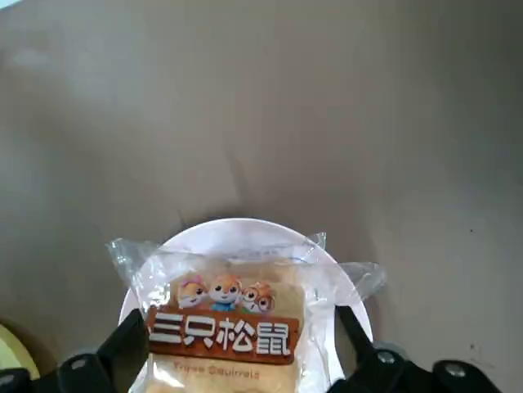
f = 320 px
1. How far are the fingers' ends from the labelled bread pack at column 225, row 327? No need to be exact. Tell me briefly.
Close to 2 centimetres.
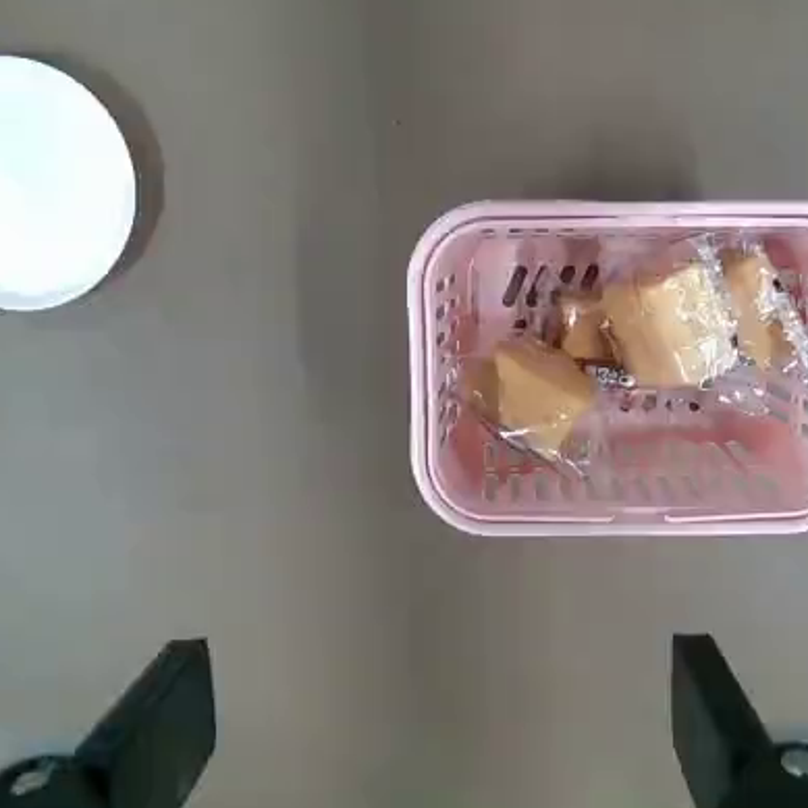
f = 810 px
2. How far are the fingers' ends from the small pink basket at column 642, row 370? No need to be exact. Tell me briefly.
Close to 41 centimetres.
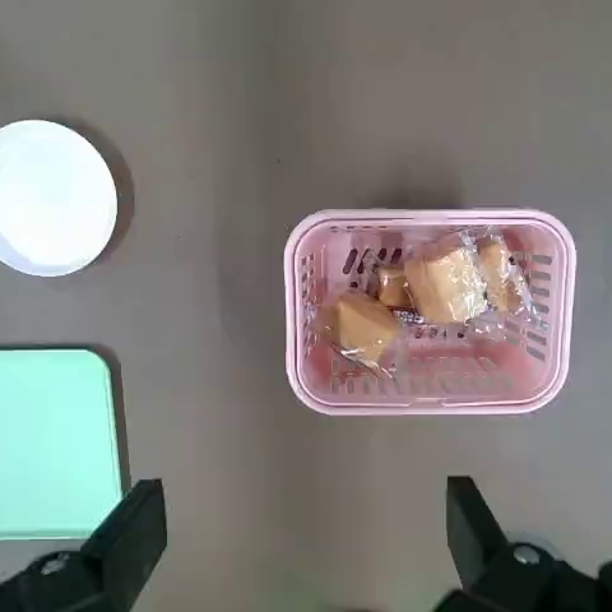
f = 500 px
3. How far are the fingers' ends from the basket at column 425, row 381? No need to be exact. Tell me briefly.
Close to 41 centimetres.
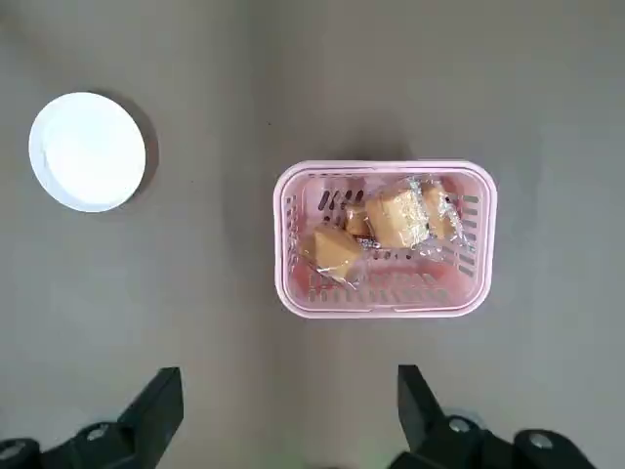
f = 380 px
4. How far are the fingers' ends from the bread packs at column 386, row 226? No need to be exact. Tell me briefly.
Close to 39 centimetres.
